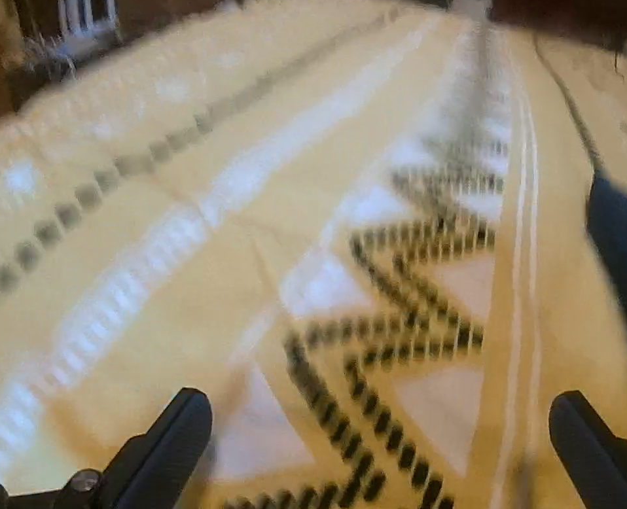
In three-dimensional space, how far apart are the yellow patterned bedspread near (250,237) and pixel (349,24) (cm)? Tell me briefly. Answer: About 57.4 centimetres.
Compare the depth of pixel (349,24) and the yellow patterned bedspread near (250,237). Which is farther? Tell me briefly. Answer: Probably pixel (349,24).
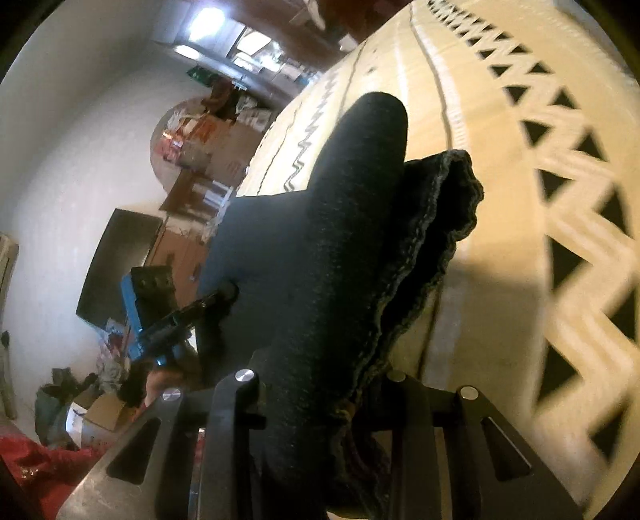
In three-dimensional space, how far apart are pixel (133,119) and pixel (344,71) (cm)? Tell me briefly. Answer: About 216.6 centimetres.
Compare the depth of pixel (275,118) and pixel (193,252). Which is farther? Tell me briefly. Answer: Probably pixel (275,118).
